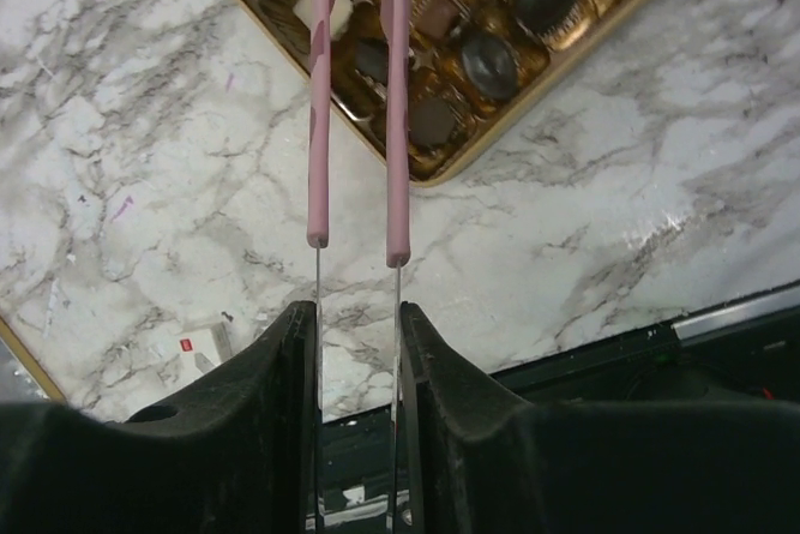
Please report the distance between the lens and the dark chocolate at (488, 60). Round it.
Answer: 24 cm.
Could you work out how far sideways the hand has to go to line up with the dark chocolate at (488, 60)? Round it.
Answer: 6 cm to the right.
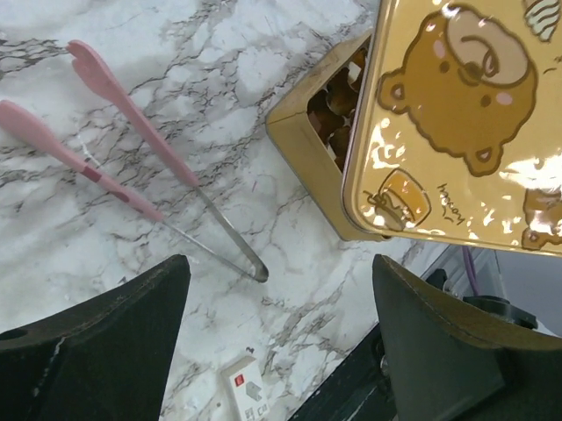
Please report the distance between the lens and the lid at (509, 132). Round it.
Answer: 20 cm.
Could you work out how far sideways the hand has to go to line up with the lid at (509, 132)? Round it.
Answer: 12 cm to the right.
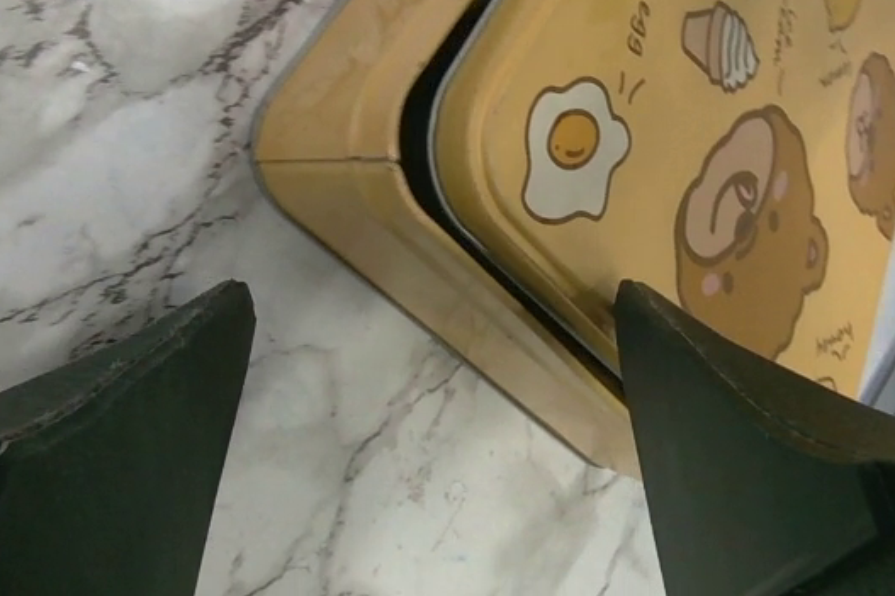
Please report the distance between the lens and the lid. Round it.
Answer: 17 cm.
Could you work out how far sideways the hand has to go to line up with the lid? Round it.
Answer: 6 cm to the right.
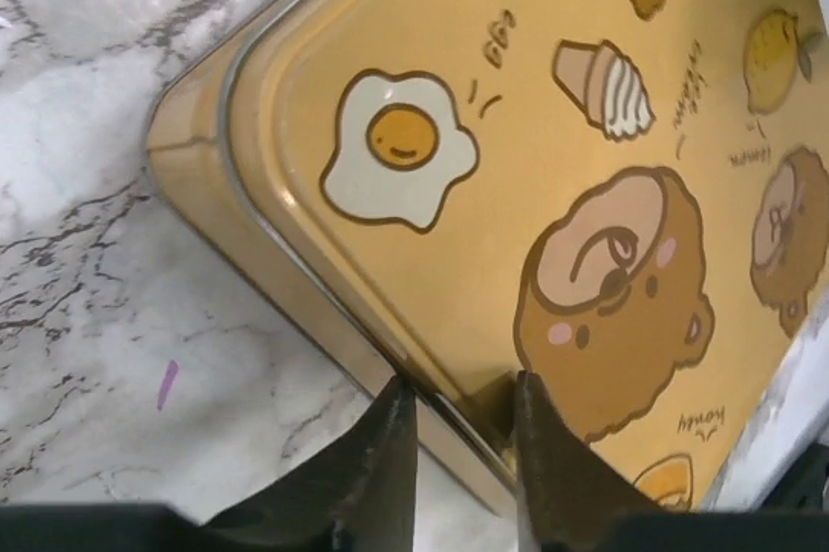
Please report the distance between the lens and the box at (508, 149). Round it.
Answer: 14 cm.
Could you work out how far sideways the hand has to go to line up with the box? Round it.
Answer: 1 cm to the right.
